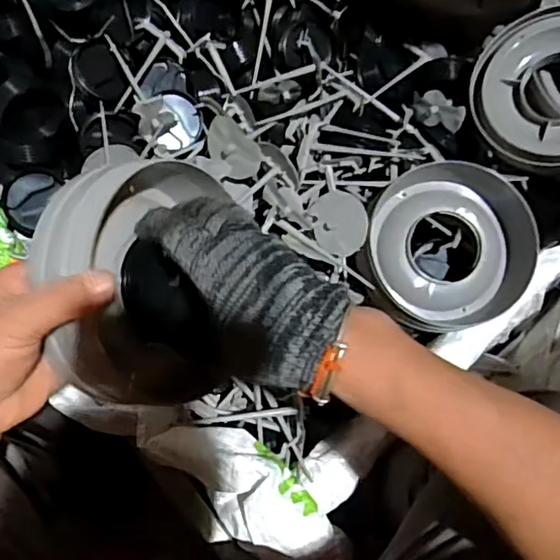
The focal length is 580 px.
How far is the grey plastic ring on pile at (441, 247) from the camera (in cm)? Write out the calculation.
Endpoints: (364, 247), (539, 247)
Physical size ≈ 17.5 cm
Apparent size = 539 − 364 = 175 px
Depth = focal length × physical size / apparent size = 580 × 17.5 / 175 = 58.0 cm
